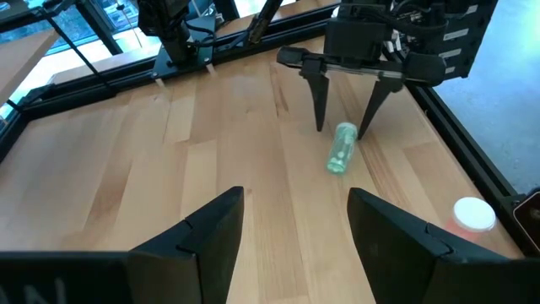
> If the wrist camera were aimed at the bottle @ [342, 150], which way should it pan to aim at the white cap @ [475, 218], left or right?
right
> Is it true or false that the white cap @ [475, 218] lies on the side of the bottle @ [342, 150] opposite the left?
true
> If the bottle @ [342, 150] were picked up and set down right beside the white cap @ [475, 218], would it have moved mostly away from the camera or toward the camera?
toward the camera
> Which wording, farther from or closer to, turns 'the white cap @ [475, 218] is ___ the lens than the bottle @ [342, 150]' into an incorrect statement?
farther from
